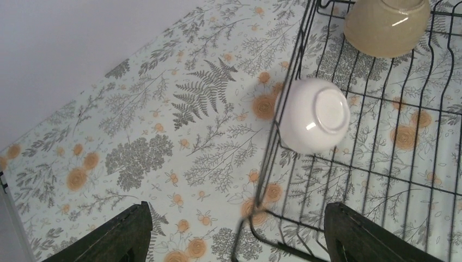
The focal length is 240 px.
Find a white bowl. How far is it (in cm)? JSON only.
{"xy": [313, 125], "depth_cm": 29.3}
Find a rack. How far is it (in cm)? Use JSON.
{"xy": [389, 173], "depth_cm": 35.2}
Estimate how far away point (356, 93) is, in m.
0.39
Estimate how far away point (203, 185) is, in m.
0.39
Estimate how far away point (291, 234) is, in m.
0.35
